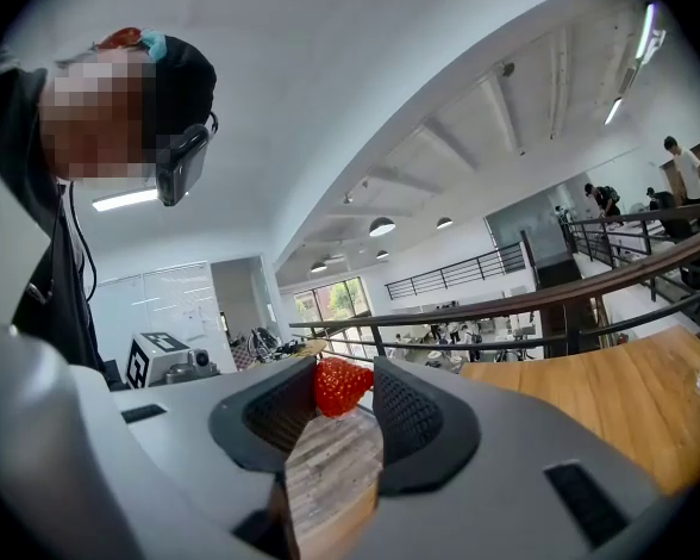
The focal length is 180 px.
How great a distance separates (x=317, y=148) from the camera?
1.51 m

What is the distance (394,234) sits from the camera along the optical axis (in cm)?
728.6

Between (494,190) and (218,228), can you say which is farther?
(494,190)

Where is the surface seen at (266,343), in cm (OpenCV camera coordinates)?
(-97.3, 74.9, 192.6)

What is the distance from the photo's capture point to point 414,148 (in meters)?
3.14

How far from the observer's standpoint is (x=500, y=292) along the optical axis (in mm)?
4841

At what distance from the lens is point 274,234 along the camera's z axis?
291.6 centimetres

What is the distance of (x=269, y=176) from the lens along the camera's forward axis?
8.515 feet

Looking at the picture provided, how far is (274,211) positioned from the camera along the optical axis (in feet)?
9.12

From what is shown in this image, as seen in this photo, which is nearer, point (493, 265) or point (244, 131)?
point (244, 131)

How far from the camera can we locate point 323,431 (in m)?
1.46

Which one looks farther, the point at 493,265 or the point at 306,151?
the point at 493,265

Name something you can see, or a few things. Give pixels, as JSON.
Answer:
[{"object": "strawberry", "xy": [342, 381]}]

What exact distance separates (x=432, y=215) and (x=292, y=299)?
5.91 meters

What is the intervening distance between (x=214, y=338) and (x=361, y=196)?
14.492 feet

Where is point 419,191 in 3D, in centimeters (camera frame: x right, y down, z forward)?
(209.3, -263.4, 485.6)

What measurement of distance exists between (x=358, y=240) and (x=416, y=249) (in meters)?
2.35

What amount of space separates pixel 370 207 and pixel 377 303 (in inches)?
173.41
